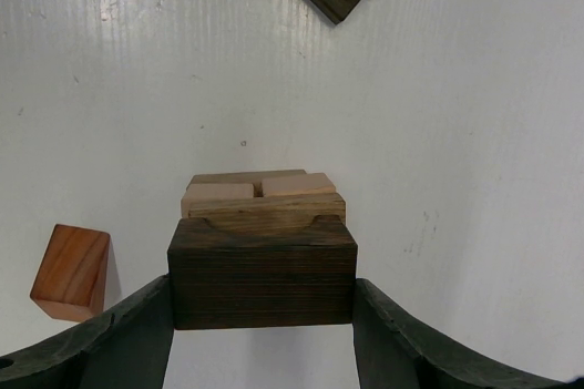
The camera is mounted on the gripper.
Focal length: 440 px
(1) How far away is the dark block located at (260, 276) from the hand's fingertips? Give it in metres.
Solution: 0.011
